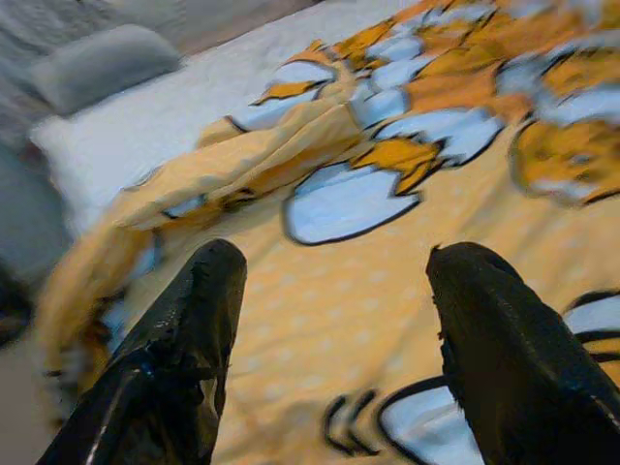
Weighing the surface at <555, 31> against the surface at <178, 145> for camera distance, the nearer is the surface at <555, 31>.
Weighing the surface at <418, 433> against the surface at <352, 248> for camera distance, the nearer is the surface at <418, 433>.
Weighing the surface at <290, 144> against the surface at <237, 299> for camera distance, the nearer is the surface at <237, 299>.
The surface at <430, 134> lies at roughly 41 cm from the camera.
